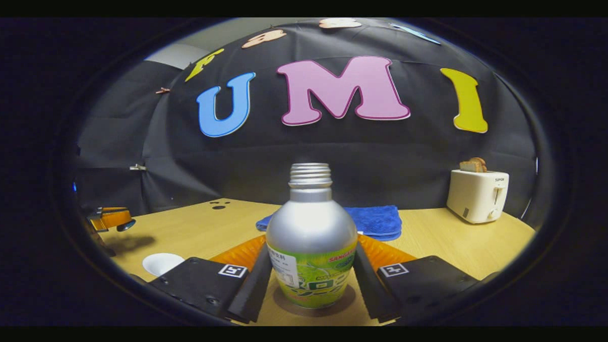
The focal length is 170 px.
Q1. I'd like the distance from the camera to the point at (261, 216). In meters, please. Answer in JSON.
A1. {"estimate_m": 0.475}

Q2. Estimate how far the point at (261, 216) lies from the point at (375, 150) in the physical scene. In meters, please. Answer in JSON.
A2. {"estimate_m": 0.408}

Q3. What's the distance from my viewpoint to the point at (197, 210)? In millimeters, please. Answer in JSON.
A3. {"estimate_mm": 539}

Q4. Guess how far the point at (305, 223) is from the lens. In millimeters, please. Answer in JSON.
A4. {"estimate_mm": 87}

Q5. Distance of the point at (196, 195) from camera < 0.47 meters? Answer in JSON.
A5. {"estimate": false}

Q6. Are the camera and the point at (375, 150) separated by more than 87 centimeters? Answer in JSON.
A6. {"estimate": false}

